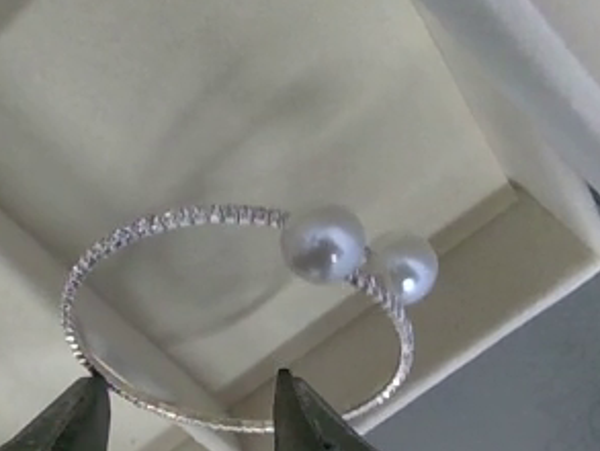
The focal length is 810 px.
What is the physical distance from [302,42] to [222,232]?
40 mm

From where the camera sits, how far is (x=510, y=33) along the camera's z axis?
88mm

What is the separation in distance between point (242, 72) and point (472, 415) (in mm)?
122

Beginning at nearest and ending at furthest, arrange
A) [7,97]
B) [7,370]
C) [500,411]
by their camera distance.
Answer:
1. [7,97]
2. [7,370]
3. [500,411]

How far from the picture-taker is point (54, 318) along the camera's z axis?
0.459 feet

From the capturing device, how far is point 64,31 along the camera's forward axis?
0.430 feet

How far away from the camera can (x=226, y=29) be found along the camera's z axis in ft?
0.464

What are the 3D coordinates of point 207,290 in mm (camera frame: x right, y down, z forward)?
(-19, 13, 166)

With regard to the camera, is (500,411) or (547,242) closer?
(547,242)

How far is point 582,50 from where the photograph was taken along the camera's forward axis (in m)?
0.118

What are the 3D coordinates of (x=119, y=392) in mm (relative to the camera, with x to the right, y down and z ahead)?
(-36, 33, 155)

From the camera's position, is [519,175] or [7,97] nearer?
[7,97]

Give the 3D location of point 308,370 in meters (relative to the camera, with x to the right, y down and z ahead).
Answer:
(0.002, 0.032, 0.177)

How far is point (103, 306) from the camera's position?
15.7 centimetres

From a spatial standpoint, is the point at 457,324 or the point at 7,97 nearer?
the point at 7,97

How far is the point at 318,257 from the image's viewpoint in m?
0.133

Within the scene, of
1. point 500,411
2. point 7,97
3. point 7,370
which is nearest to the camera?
point 7,97

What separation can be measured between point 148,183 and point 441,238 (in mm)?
64

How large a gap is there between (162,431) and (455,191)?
8.3cm

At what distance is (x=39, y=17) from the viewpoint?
12.9 cm

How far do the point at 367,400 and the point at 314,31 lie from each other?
0.072 metres

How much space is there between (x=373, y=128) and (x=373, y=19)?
2.1 centimetres

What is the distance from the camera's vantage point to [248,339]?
0.579 ft
